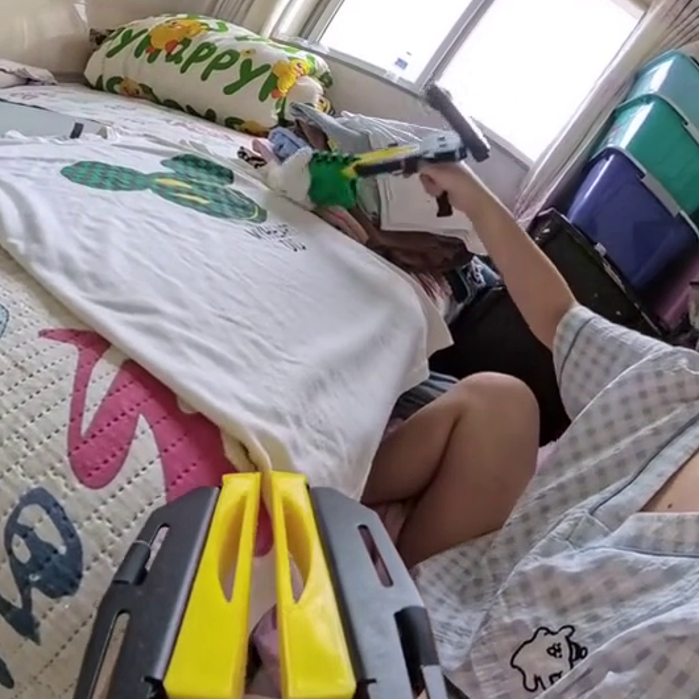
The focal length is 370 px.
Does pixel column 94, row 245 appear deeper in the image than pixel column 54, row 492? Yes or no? yes
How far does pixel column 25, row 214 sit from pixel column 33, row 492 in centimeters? 25.2 centimetres
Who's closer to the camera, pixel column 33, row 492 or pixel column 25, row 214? pixel column 33, row 492
